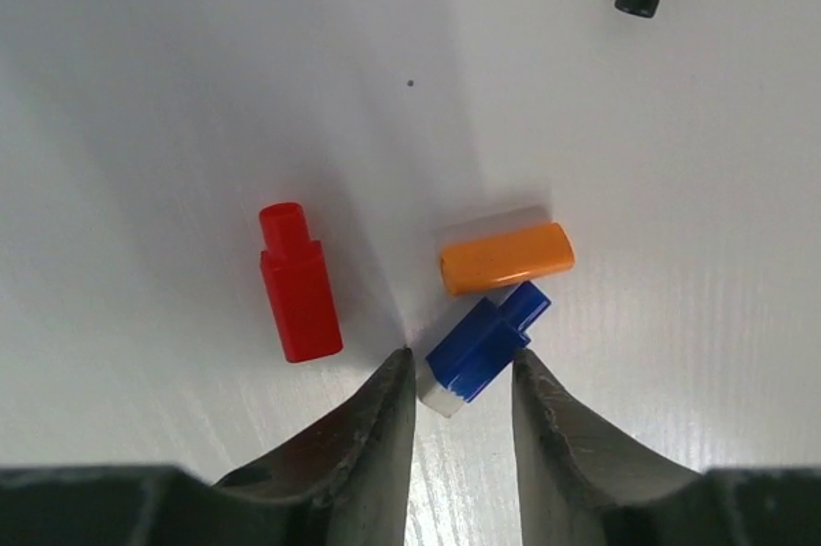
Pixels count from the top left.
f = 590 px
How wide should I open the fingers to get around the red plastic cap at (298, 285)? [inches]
roughly 0.5 inches
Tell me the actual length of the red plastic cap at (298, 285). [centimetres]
About 3.5 centimetres.
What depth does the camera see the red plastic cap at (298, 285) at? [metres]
The red plastic cap at (298, 285) sits about 0.123 metres away.
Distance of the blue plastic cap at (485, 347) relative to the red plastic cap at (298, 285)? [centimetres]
Looks like 4.8 centimetres.
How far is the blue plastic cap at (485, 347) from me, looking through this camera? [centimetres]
Maybe 14.5 centimetres.
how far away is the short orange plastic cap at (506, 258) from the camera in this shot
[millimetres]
Approximately 136 millimetres.
